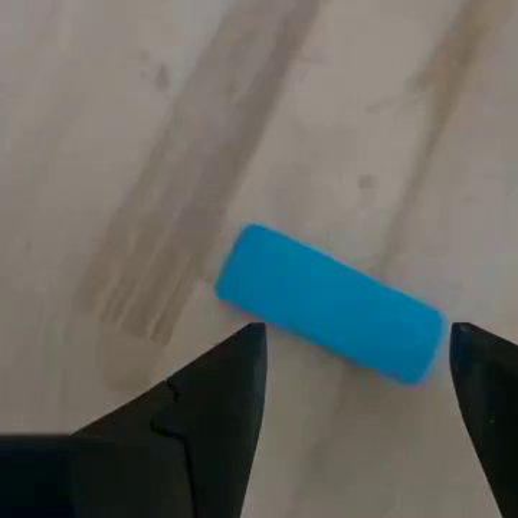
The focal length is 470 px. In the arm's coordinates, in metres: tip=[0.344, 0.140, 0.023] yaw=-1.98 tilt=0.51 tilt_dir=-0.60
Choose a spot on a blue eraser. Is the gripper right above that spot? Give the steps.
Blue eraser: pixel (318, 300)
Going straight down, the gripper lands at: (348, 340)
Gap right in the image ≈ -0.008 m
Gap up in the image ≈ 0.009 m
Image right, in the arm's axes = (cos(yaw), sin(yaw)) = (cos(-1.98), sin(-1.98)) = (-0.398, -0.917)
Image up, in the arm's axes = (-sin(yaw), cos(yaw)) = (0.917, -0.398)
Move = gap right × image right + gap up × image up = -0.008 × (-0.398, -0.917) + 0.009 × (0.917, -0.398) = (0.011, 0.004) m
Target = tip + move = (0.344, 0.140) + (0.011, 0.004) = (0.355, 0.144) m
Length of the move = √(0.011² + 0.004²) = 0.012 m
Lined up (within 0.02 m)? 0.012 < 0.02, so yes
